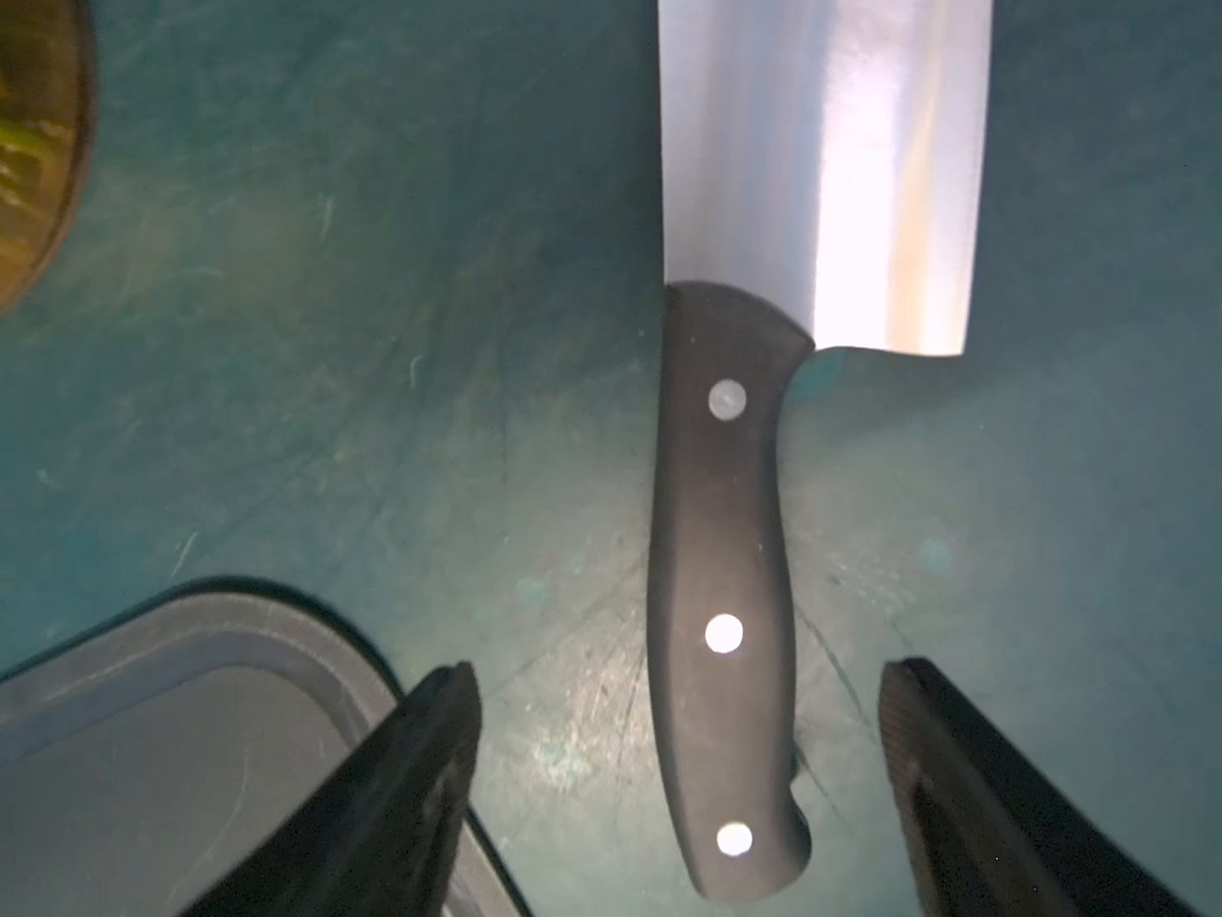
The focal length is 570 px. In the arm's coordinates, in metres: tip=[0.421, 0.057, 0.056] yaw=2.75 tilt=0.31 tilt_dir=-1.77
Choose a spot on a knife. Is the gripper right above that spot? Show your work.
Knife: at (719, 569)
Where the gripper would land: (695, 631)
Error right in the image ≈ 0.005 m
Error up in the image ≈ 0.013 m
Image right, in the arm's axes = (cos(yaw), sin(yaw)) = (cos(2.75), sin(2.75)) = (-0.924, 0.382)
Image up, in the arm's axes = (-sin(yaw), cos(yaw)) = (-0.382, -0.924)
Move = error right × image right + error up × image up = 0.005 × (-0.924, 0.382) + 0.013 × (-0.382, -0.924) = (-0.010, -0.010) m
New position = tip + move = (0.421, 0.057) + (-0.010, -0.010) = (0.411, 0.047) m
Length of the move = √((-0.010)² + (-0.010)²) = 0.014 m
Lined up (within 0.02 m)? 0.014 < 0.02, so yes
